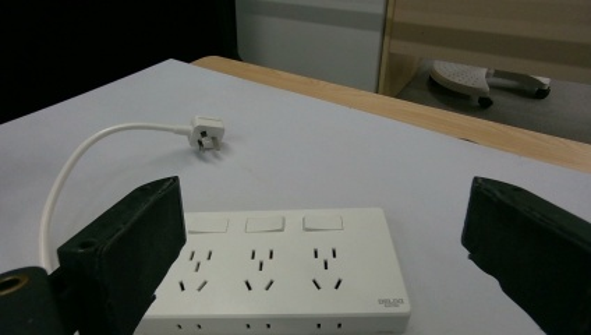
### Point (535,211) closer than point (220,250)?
Yes

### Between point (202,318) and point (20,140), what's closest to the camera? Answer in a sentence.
Point (202,318) is closest.

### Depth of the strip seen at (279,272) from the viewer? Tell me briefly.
Depth: 20.0cm.

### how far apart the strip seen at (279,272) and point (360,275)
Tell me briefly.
approx 5.2cm

